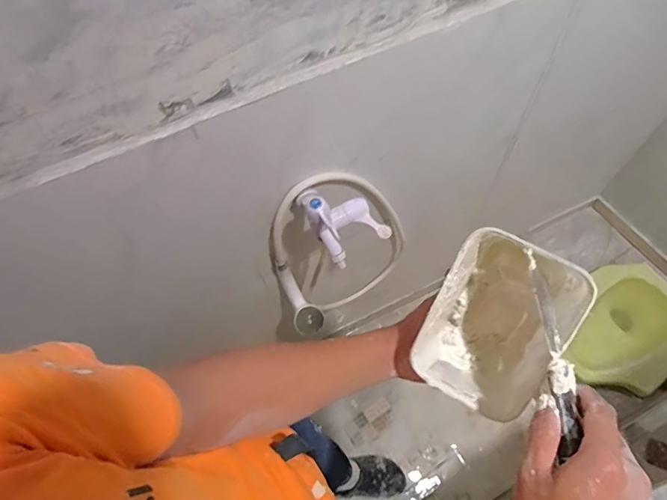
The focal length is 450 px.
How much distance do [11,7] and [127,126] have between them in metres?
0.154

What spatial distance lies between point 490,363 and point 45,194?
21.51 inches

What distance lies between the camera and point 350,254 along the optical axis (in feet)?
3.434

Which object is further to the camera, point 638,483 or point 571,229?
point 571,229

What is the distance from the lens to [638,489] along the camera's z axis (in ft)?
0.990

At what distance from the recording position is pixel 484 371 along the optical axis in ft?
1.568

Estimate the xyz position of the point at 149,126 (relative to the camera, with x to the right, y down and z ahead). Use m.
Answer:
(-0.218, -0.146, 0.530)

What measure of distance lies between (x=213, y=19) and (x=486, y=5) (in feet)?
1.259

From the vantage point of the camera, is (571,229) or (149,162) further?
(571,229)

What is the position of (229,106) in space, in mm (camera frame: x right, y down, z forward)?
(-129, -178, 556)

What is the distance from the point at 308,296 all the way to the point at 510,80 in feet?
2.009

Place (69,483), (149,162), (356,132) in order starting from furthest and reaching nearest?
1. (356,132)
2. (149,162)
3. (69,483)

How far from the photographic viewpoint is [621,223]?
5.129 feet

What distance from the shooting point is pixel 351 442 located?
139.6 centimetres

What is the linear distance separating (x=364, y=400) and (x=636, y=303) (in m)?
1.009

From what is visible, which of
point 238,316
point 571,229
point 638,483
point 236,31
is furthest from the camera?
point 571,229

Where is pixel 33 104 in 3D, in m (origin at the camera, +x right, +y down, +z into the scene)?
(-0.304, -0.147, 0.453)

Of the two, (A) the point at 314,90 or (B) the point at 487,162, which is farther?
(B) the point at 487,162

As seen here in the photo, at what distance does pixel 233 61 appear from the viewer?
1.690 feet

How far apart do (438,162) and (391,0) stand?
47.9cm

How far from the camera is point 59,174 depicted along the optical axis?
52.3cm

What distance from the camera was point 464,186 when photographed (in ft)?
3.577

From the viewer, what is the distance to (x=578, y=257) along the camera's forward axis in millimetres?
1545
